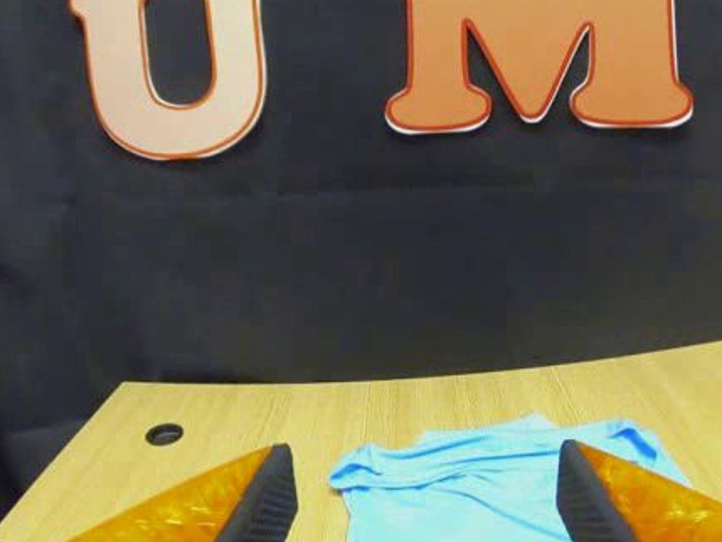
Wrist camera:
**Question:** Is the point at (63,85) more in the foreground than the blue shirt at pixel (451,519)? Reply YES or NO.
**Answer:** NO

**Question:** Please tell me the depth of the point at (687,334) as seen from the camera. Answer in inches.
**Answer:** Approximately 27.9 inches

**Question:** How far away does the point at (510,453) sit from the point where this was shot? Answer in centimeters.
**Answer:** Approximately 57.2 centimeters

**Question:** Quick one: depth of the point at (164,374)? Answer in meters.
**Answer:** Approximately 0.806 meters

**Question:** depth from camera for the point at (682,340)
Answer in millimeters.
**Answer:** Approximately 714 millimeters

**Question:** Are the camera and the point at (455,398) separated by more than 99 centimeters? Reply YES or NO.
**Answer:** NO

